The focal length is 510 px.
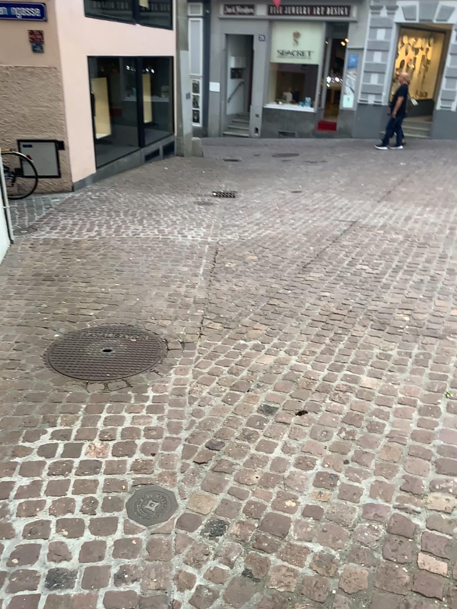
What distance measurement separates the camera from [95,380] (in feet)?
9.25

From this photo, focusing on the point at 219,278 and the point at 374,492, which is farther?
the point at 219,278

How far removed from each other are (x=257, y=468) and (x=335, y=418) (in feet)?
1.70

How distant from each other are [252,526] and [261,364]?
4.03 ft

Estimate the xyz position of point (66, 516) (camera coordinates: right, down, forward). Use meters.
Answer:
(-0.60, 0.82, 1.90)

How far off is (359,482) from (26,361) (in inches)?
78.3

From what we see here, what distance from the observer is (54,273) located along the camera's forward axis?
4.43 m

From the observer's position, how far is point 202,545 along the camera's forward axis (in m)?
1.79

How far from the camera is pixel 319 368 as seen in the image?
290 centimetres

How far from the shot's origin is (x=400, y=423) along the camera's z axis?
2.38 metres

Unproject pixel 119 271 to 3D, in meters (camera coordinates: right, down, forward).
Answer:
(-0.97, -0.24, 4.54)

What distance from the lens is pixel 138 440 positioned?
2.34m

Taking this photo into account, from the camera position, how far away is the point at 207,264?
187 inches

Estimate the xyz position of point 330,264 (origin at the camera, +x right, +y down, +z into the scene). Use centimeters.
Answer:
(95, -31, 466)

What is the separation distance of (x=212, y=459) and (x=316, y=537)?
0.59m

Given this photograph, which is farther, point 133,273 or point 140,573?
point 133,273

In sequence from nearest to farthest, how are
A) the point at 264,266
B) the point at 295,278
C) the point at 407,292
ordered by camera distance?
the point at 407,292 < the point at 295,278 < the point at 264,266

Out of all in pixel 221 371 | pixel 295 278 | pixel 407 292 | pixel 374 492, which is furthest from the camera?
pixel 295 278

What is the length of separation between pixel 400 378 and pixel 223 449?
3.58ft

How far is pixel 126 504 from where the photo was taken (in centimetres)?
197

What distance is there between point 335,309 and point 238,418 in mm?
1492

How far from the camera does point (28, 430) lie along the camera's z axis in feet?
7.74
